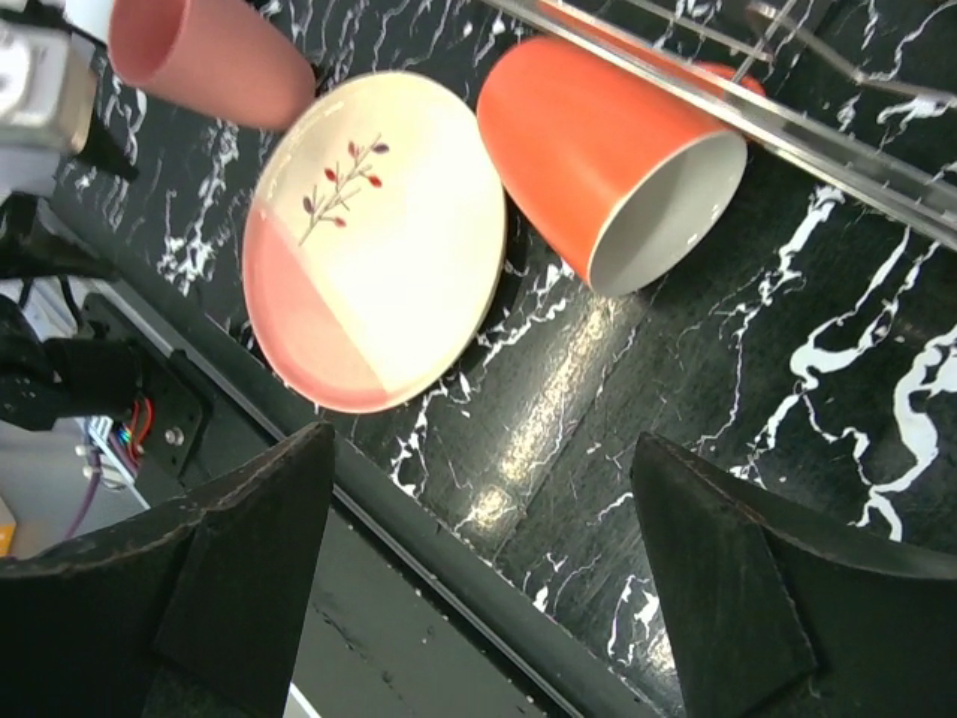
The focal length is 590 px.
If the orange mug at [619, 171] started tipping sideways toward the smooth pink cup, which side of the orange mug, left or right as the camera sees it, would need a brace?
Answer:
left
Which way would a fan aimed from the smooth pink cup at the orange mug push the air, right or left as seen by the camera?
Answer:
right
Ranking the objects by how close they appear to the image's bottom edge, closest first, does the orange mug rank above the smooth pink cup?
Answer:
yes
